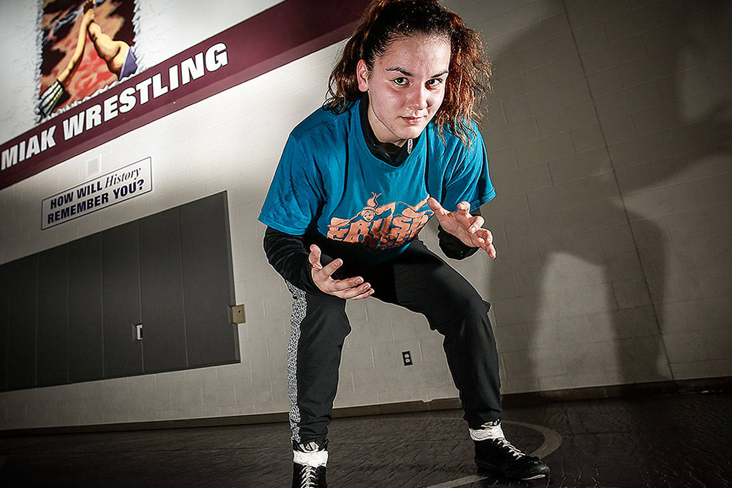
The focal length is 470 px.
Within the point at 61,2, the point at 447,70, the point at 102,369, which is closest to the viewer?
the point at 447,70

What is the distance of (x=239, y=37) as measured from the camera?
14.2ft

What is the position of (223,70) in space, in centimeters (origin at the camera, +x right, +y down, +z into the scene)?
(-132, -160, 437)

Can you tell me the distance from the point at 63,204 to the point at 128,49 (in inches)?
73.7

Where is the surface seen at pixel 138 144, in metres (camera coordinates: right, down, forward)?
(-2.39, -1.04, 4.95)

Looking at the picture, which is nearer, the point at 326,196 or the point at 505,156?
the point at 326,196

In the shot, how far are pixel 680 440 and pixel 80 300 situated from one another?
5.16 m

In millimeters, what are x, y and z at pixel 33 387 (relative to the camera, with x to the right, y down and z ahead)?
(-3620, 1566, 5069)

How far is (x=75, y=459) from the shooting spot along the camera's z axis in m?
2.57

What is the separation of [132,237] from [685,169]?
4603 mm

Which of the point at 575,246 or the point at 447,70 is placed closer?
the point at 447,70

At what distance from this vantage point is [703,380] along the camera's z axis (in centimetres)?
265

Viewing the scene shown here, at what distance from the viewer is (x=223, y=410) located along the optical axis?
3.97m

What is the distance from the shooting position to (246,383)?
393 cm

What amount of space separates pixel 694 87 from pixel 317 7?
111 inches

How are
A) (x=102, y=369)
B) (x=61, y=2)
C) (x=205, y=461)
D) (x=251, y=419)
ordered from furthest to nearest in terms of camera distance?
(x=61, y=2) > (x=102, y=369) > (x=251, y=419) > (x=205, y=461)

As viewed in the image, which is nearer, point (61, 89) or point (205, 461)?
point (205, 461)

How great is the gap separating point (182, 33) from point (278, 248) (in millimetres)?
4328

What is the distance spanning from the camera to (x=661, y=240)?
2851 mm

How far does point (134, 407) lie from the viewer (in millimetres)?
4415

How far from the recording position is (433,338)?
3.35 meters

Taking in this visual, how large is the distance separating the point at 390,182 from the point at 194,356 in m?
3.43

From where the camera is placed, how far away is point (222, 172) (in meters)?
4.36
